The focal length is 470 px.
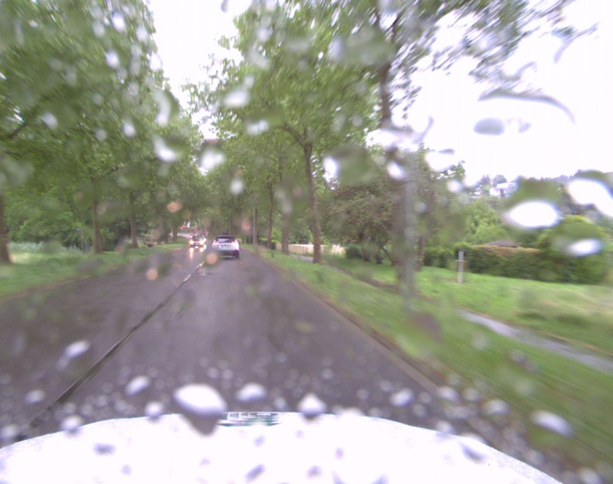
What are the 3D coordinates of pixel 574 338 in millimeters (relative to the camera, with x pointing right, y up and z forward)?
(7433, -2701, 15015)

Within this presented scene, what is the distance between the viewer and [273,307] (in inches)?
399

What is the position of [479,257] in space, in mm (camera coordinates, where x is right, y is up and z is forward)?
(13338, -1161, 40662)

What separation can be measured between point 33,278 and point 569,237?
2977 centimetres

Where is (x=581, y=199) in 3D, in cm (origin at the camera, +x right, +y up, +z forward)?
(3798, 599, 7446)

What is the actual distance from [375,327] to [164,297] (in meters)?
5.83

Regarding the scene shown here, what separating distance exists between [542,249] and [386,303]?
26889 mm

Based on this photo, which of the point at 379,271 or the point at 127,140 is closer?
the point at 127,140

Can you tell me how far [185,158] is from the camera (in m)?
33.5

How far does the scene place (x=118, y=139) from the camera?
756 inches

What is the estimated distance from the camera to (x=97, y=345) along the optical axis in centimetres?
618

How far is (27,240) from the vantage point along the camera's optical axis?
2086 inches

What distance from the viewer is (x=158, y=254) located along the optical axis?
34.9 metres

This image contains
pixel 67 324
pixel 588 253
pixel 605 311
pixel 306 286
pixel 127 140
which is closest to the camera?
pixel 67 324

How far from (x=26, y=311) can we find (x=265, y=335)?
5427mm

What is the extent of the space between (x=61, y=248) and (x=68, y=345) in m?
48.0

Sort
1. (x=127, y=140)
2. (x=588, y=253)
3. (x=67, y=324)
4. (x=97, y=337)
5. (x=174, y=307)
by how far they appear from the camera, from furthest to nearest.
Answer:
1. (x=588, y=253)
2. (x=127, y=140)
3. (x=174, y=307)
4. (x=67, y=324)
5. (x=97, y=337)

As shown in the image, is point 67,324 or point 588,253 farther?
point 588,253

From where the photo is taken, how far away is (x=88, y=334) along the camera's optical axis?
6.89 m

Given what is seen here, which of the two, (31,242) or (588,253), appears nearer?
(588,253)

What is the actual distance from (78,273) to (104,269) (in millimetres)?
3184

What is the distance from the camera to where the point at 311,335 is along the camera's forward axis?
7.37 meters

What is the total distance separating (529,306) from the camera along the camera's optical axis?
62.7ft
